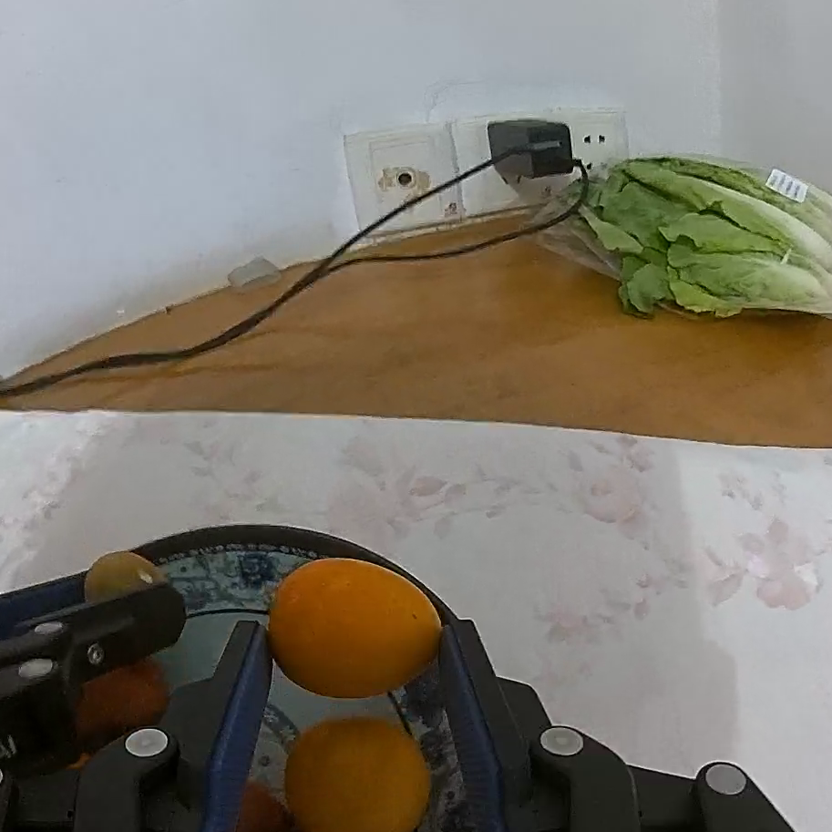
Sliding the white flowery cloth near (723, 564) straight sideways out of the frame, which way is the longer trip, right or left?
left
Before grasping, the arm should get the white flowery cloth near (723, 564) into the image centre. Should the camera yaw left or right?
right
